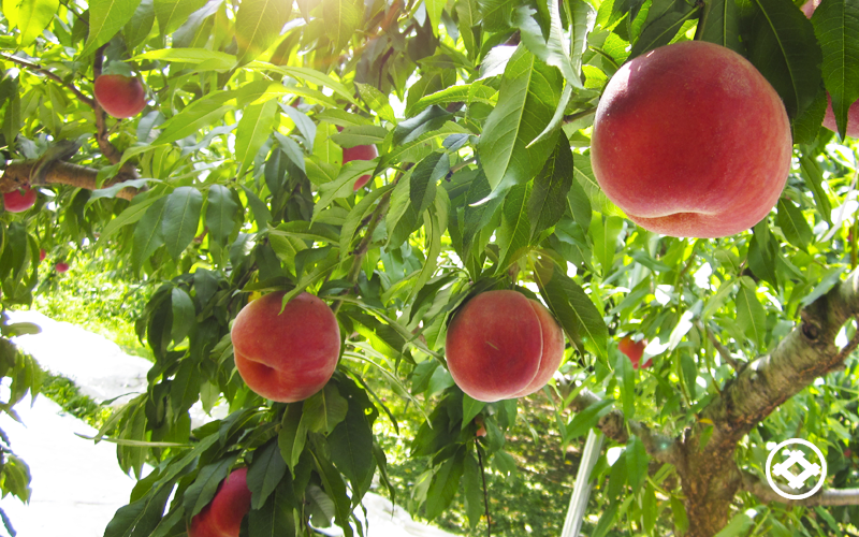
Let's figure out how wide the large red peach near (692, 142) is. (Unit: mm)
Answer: 83 mm.
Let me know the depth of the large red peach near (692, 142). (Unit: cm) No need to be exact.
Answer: 26 cm.
